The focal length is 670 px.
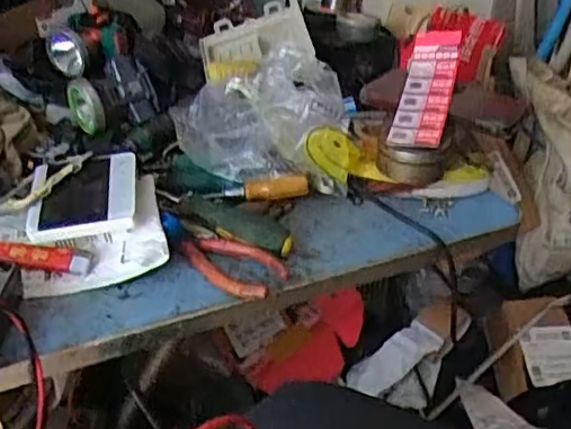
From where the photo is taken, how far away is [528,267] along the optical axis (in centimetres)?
94.8

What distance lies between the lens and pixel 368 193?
0.680 metres

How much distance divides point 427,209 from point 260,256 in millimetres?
202

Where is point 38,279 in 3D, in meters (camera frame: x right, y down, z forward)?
(-0.196, 0.052, 0.530)

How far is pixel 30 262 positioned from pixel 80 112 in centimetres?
21.0

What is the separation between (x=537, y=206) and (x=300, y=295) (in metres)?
0.491

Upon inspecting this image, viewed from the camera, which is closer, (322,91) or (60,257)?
(60,257)

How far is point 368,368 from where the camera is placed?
88.7cm

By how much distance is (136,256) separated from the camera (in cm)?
53.7

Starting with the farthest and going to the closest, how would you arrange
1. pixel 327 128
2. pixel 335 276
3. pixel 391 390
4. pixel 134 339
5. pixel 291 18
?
pixel 391 390, pixel 291 18, pixel 327 128, pixel 335 276, pixel 134 339

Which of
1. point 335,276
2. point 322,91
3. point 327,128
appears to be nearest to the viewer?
point 335,276

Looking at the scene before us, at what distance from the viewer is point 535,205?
91.9cm

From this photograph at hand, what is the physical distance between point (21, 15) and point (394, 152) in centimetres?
45.3

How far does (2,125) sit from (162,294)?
0.253m

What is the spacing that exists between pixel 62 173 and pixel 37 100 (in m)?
0.183

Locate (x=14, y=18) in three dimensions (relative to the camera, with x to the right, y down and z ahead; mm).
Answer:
(-306, -221, 756)

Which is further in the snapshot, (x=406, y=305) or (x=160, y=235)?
(x=406, y=305)

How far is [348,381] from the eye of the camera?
2.949 feet

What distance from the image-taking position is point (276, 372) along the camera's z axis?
876mm

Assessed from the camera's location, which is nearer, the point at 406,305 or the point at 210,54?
the point at 210,54

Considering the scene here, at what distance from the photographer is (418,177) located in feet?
2.119

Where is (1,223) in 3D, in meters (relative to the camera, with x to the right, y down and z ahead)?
(-0.246, 0.008, 0.580)

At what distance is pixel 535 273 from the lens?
37.44 inches
